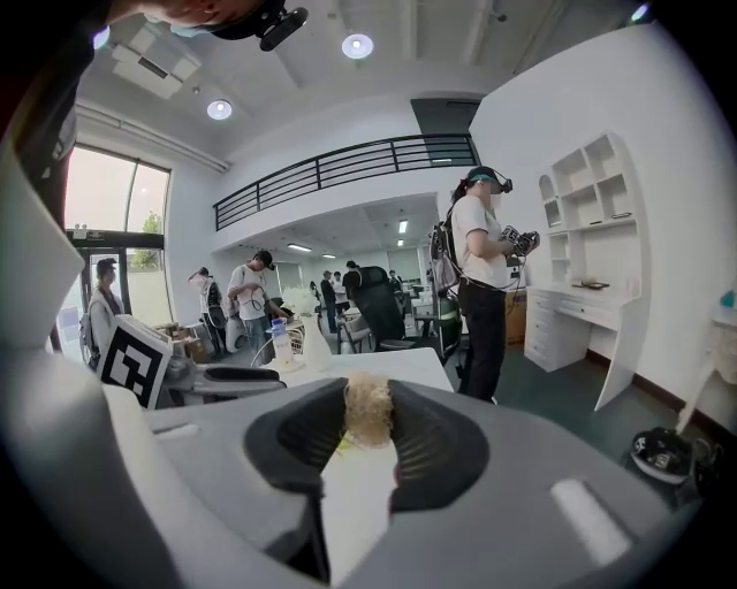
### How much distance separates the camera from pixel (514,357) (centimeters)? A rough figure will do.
~150 centimeters

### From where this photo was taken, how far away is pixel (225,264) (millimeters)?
~3860 millimeters

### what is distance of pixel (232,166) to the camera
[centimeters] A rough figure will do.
~332 centimeters

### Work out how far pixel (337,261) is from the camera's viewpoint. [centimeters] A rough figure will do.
~593 centimeters

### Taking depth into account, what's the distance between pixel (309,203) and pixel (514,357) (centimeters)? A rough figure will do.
~391 centimeters

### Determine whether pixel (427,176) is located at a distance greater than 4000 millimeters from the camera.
No

